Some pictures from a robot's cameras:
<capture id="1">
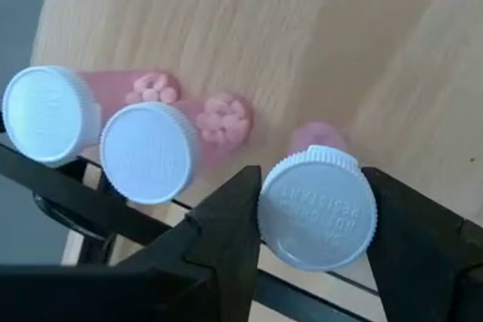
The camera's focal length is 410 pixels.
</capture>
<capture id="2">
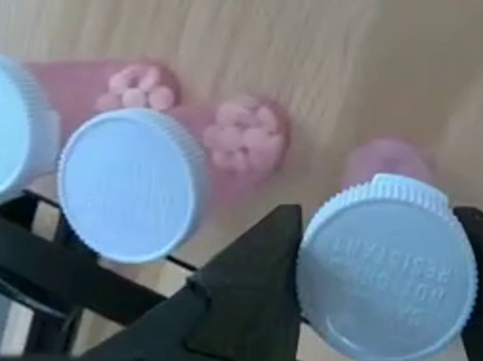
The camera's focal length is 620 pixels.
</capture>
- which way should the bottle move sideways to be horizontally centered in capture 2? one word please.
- Right
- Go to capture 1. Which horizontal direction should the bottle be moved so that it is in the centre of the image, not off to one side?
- Right
